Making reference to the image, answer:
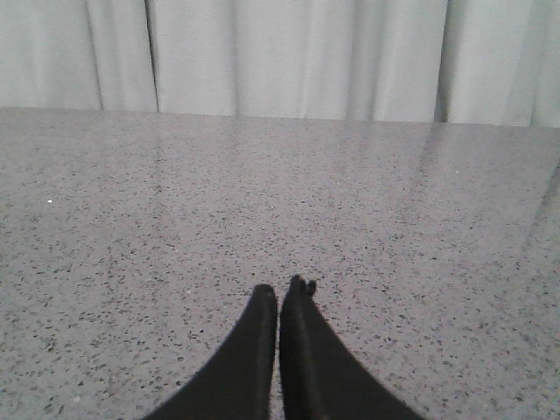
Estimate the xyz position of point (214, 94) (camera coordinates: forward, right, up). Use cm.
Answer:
(57.4, -8.7, 13.0)

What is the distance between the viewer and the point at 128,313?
231mm

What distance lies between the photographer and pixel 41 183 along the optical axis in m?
0.368

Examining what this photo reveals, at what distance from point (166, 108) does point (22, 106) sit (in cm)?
17.4

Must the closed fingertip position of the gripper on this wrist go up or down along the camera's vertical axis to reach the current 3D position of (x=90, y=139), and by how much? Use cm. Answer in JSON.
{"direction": "up", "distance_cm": 9.0}

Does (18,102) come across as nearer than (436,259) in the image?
No

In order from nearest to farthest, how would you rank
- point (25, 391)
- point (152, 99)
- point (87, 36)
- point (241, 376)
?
point (241, 376) < point (25, 391) < point (87, 36) < point (152, 99)

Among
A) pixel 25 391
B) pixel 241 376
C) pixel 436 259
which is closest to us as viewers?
pixel 241 376

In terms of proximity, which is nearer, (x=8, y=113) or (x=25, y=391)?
(x=25, y=391)

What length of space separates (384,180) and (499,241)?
0.406 ft

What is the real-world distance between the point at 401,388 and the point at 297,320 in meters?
0.133

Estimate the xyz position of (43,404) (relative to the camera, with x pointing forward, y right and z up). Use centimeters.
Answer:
(17.9, -9.8, -8.7)

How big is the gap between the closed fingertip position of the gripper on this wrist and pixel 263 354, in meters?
0.037

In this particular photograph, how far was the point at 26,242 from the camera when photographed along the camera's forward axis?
0.285 metres

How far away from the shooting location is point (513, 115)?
0.641m

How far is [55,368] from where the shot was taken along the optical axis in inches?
7.70

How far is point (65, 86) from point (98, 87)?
38 millimetres

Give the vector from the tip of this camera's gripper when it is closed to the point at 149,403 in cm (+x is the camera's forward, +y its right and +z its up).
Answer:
(6.6, -5.5, -5.5)

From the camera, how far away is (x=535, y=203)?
397mm

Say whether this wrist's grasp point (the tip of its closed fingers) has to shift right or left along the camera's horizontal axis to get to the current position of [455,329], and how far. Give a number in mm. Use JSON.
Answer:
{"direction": "right", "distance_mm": 95}

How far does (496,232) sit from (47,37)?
0.514 metres

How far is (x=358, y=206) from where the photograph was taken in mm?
366

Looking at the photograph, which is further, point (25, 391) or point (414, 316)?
point (414, 316)

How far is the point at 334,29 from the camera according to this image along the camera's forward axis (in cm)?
55.2

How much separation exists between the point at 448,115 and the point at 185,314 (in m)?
0.539

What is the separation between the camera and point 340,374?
7.4cm

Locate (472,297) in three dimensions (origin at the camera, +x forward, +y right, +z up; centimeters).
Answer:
(26.3, 11.6, -6.3)
